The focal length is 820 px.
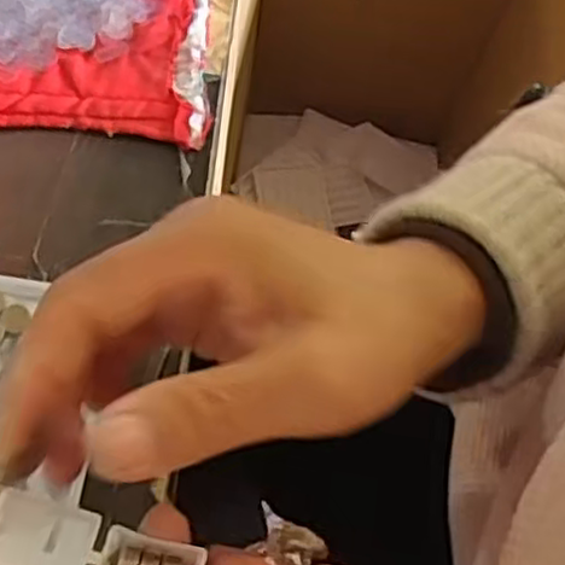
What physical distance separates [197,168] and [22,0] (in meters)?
0.128

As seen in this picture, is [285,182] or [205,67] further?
[285,182]

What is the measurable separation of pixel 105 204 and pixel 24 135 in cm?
5.2

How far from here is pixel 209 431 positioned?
20.4 cm

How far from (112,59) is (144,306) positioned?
0.209m

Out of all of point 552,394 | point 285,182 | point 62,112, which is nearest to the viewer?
point 552,394

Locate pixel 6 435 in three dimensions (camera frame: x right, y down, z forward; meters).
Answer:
(-0.072, 0.039, 0.215)

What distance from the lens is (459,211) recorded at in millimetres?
270

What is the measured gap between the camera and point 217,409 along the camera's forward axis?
0.671ft

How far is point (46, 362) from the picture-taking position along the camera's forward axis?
0.215 metres

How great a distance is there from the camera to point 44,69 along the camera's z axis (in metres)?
0.379

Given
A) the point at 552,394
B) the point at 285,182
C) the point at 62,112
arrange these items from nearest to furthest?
the point at 552,394
the point at 62,112
the point at 285,182

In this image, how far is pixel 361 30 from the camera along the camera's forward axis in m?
1.053

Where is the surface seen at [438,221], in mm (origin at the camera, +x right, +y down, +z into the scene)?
(51, -21, 273)

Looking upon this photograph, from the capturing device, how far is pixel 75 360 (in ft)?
0.713

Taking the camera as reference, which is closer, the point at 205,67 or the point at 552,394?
the point at 552,394

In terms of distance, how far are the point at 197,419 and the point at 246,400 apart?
1.3 centimetres

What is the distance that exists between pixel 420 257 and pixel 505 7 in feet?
2.839

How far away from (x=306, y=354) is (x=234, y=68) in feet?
2.935

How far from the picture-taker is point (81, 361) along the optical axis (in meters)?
0.219

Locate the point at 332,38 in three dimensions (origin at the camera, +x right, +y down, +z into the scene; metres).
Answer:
(0.066, -0.323, 1.054)

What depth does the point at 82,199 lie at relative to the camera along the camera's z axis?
362 millimetres
